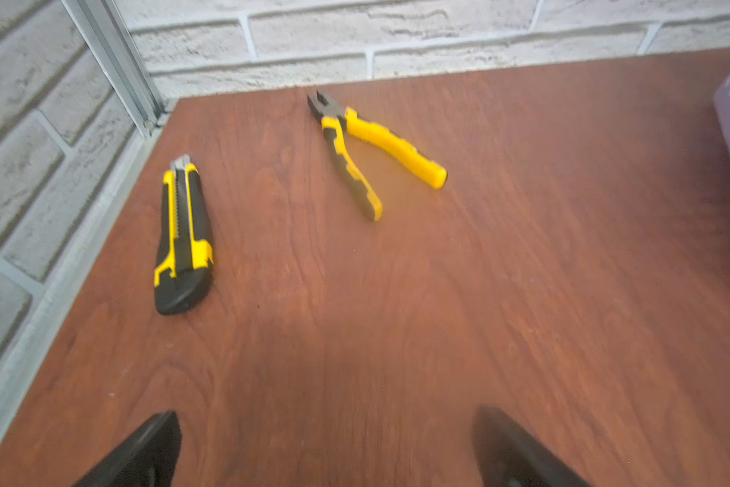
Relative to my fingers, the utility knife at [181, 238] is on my left.
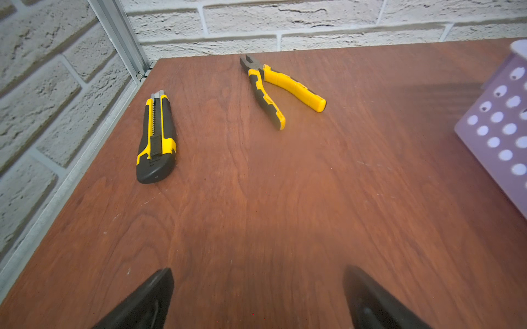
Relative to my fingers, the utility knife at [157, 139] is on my left.
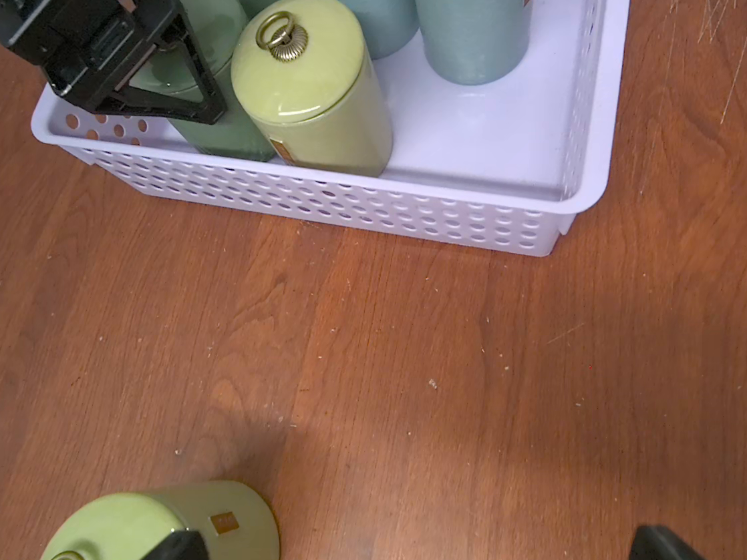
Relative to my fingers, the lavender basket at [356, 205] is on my left.
